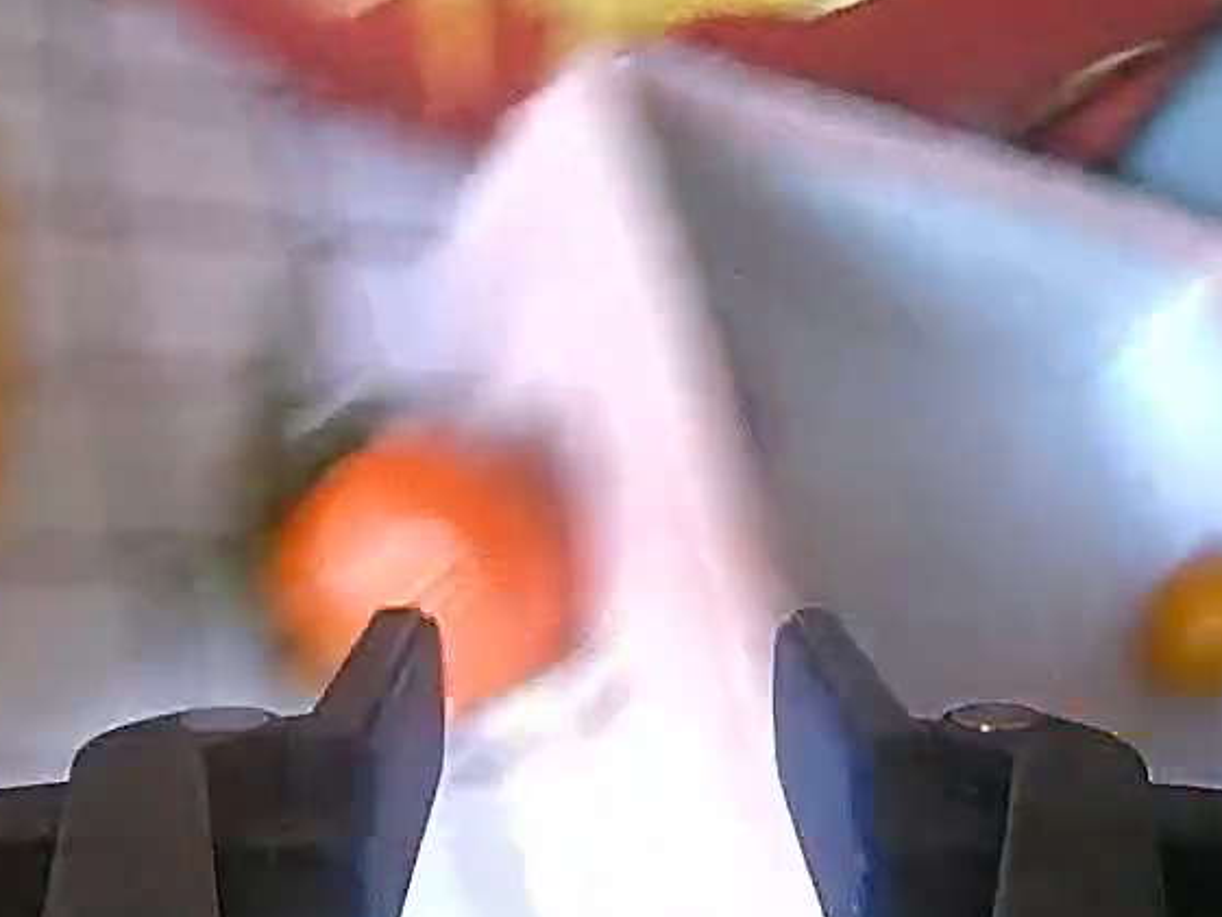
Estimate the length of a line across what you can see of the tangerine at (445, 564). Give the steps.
Real size ≈ 5.0 cm
Edge pixels: (278, 523), (585, 599)
Size in pixels = √((585 - 278)² + (599 - 523)²) = 316 px
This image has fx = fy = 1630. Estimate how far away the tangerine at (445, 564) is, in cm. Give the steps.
Distance = focal length × real size / size in pixels = 1630 × 5.0 / 316 = 25.8 cm
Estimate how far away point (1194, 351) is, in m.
0.40
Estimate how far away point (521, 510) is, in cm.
25.1
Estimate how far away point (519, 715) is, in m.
0.27
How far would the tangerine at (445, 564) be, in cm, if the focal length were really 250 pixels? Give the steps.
Distance = focal length × real size / size in pixels = 250 × 5.0 / 316 = 4.0 cm
